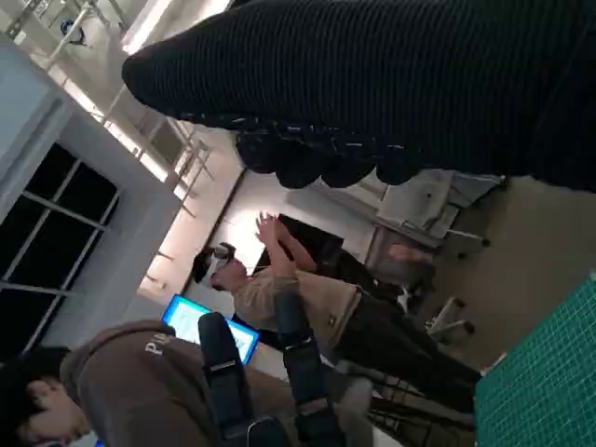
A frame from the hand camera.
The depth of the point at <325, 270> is 2.66 meters.
